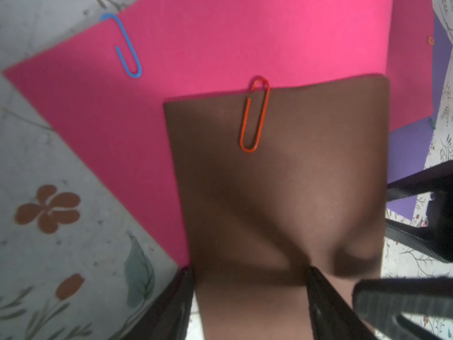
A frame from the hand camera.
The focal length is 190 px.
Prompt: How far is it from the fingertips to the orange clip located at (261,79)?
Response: 9.0 cm

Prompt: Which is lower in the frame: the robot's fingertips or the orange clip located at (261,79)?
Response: the robot's fingertips

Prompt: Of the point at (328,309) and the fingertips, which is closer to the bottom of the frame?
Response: the point at (328,309)

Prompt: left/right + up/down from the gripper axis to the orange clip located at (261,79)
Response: right: 0.7 cm / up: 8.1 cm

